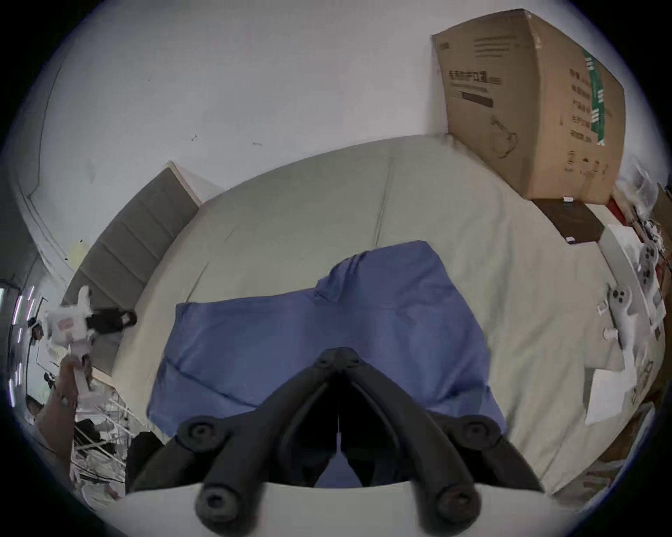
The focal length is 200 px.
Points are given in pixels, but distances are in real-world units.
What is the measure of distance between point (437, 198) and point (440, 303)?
277 mm

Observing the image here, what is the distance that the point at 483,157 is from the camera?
0.481 m

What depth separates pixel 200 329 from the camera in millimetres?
372

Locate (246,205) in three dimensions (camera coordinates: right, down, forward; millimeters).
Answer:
(-361, -256, 723)

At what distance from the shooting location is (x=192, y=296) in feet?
1.516

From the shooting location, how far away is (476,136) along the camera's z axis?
0.476 metres

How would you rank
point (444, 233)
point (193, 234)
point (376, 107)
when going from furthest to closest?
point (193, 234)
point (376, 107)
point (444, 233)

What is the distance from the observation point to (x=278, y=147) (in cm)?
84.2

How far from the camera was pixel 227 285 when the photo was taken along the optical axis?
17.26 inches

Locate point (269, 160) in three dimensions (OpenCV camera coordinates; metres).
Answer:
(-0.344, -0.565, 0.898)

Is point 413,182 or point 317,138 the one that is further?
point 317,138

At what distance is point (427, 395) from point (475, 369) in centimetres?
6.9

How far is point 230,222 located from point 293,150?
488mm

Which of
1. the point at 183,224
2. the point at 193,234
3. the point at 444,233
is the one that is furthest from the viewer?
the point at 183,224

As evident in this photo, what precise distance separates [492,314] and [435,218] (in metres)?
0.227

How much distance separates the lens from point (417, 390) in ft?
0.653

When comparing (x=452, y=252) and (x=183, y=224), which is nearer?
(x=452, y=252)

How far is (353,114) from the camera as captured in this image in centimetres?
70.9

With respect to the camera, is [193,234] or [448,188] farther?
[193,234]

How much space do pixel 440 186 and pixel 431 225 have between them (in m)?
0.162

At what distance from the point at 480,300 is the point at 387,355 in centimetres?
16.3

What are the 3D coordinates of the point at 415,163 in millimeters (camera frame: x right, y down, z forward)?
(255, -335, 544)

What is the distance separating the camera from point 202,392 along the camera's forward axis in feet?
0.881
